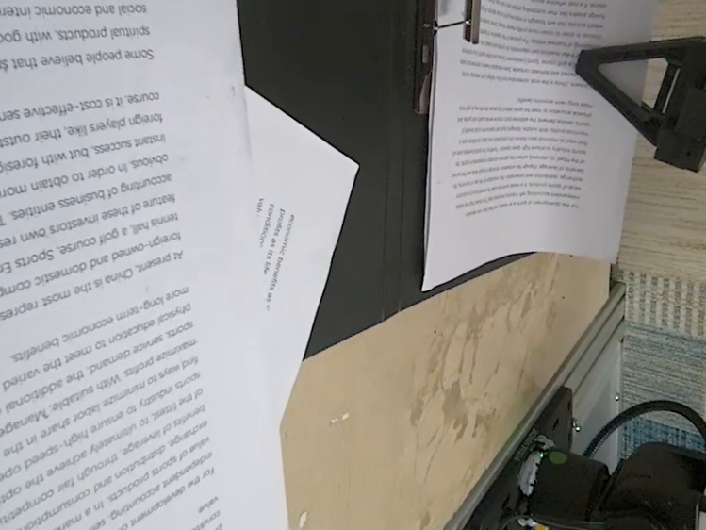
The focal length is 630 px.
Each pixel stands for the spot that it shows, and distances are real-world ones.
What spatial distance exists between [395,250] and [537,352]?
0.257 m

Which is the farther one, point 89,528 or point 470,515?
point 470,515

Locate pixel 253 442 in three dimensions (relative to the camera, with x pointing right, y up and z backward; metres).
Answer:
(-0.041, -0.069, -0.278)

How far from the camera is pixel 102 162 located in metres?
0.207

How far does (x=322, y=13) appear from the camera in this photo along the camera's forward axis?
0.880 feet

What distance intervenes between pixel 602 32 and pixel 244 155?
35.3 cm

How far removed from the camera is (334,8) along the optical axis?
10.83 inches

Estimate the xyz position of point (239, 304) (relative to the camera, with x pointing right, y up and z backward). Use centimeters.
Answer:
(-4.4, -1.4, -26.0)

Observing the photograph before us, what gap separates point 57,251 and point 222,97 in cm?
7.5

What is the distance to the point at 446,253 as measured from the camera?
38.7cm

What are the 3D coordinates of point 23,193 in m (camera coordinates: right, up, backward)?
(-0.094, 0.020, -0.191)

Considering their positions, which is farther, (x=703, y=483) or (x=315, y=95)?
(x=703, y=483)

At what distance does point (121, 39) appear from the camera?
0.204 meters

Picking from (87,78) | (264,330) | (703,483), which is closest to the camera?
(87,78)

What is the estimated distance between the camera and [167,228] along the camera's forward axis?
0.751ft

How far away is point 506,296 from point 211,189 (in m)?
0.293

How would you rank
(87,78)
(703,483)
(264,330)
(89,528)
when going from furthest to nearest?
1. (703,483)
2. (264,330)
3. (89,528)
4. (87,78)

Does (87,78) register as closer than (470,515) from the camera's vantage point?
Yes

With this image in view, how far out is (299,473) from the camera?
1.033ft

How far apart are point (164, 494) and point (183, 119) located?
129mm

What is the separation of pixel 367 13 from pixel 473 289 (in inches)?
7.88

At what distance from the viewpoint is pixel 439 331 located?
0.403 m

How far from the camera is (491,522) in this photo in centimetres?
49.6
